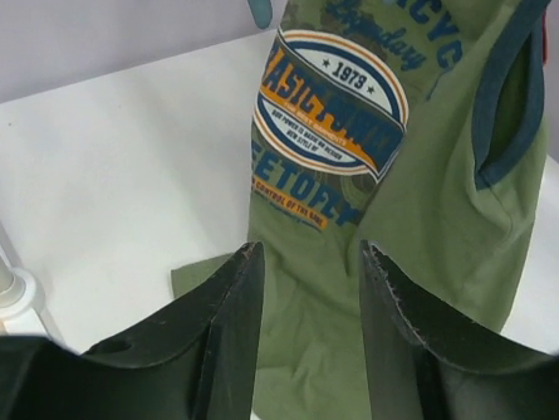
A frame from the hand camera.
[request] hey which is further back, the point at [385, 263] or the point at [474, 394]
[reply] Farther: the point at [385, 263]
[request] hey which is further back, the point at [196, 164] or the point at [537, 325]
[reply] Farther: the point at [196, 164]
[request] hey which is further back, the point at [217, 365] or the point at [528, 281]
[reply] Farther: the point at [528, 281]
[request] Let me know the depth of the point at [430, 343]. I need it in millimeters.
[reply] Looks like 74 mm.
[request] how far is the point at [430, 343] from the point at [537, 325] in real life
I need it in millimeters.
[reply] About 567 mm, straight-line.
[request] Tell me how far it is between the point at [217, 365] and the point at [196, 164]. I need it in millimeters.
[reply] Just about 587 mm.
